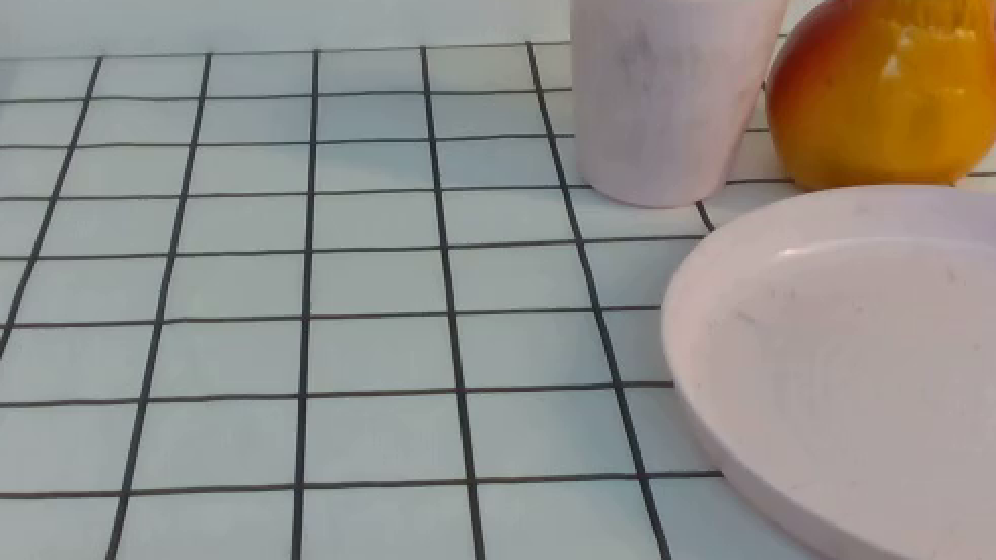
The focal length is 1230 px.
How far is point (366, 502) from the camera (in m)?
0.34
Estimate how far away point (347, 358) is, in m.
0.39
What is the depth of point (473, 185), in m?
0.47
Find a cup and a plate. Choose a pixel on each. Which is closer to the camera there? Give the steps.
Cup: pixel (686, 108), depth ≈ 43.4 cm
Plate: pixel (863, 337), depth ≈ 39.1 cm
Comparison: 39.1 < 43.4
Closer: plate
